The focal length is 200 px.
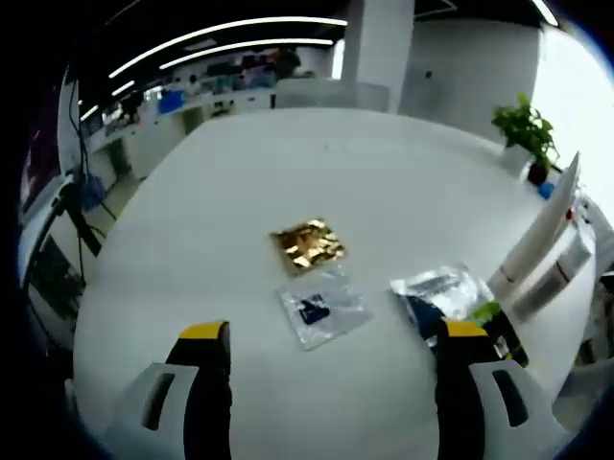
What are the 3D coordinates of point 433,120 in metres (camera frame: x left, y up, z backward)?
(-1.512, 1.640, -2.247)

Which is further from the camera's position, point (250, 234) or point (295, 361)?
point (250, 234)

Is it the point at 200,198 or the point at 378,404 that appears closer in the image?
the point at 378,404

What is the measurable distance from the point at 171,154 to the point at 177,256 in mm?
429

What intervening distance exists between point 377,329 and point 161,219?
0.31 m

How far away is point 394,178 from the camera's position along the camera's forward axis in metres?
0.33

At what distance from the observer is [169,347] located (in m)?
0.12

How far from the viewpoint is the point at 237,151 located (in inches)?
15.37

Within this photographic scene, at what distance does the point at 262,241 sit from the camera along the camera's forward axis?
210 mm

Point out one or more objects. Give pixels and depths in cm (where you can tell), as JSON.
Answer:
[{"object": "clear sachet", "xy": [322, 309]}, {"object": "gold sachet", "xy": [307, 244], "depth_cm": 21.0}, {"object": "dark green-printed sachet", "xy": [451, 297], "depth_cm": 16.6}, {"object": "white tube", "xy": [536, 235]}]

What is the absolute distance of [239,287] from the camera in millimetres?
169

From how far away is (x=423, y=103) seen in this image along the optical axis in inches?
89.63

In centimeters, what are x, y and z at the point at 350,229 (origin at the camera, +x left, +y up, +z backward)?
(-2.8, 0.7, -23.1)

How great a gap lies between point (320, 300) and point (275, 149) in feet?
1.13

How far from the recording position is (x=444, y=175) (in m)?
0.37

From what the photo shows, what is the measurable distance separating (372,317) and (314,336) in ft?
0.17

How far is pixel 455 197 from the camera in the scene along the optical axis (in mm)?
308

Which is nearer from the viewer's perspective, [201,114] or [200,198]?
[200,198]
